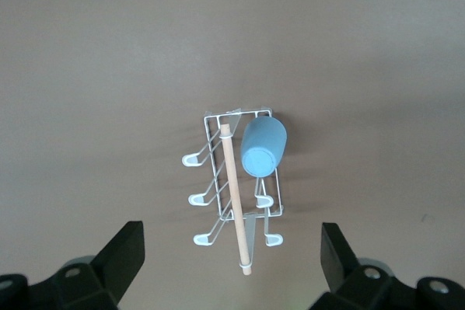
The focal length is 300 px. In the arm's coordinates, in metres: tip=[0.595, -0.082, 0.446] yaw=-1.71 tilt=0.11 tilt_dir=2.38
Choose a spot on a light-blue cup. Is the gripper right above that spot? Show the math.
Light-blue cup: at (265, 134)
Spot straight below the gripper: (258, 127)
Offset right in the picture ≈ 0.012 m
Offset up in the picture ≈ -0.009 m
Picture right, in the arm's axes = (cos(yaw), sin(yaw)) = (cos(-1.71), sin(-1.71)) = (-0.139, -0.990)
Picture up, in the arm's axes = (-sin(yaw), cos(yaw)) = (0.990, -0.139)
Move = offset right · picture right + offset up · picture up = 0.012 · (-0.139, -0.990) + (-0.009) · (0.990, -0.139) = (-0.011, -0.011) m
Target = tip + move = (0.595, -0.082) + (-0.011, -0.011) = (0.584, -0.093) m
Distance to move = √((-0.011)² + (-0.011)²) = 0.016 m
Lined up (within 0.02 m)? 0.016 < 0.02, so yes
